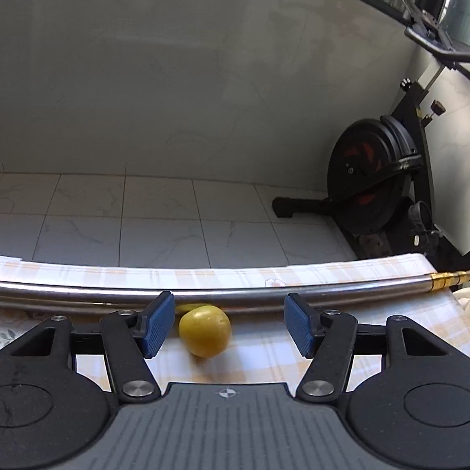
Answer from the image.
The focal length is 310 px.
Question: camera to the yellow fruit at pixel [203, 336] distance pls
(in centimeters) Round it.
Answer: 25

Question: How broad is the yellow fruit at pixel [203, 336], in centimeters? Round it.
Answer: 5

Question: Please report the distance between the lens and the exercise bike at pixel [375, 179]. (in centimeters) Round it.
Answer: 101

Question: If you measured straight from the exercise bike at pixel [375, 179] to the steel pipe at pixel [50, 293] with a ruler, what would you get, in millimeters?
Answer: 1066

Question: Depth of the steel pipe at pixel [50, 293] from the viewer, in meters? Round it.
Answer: 0.25

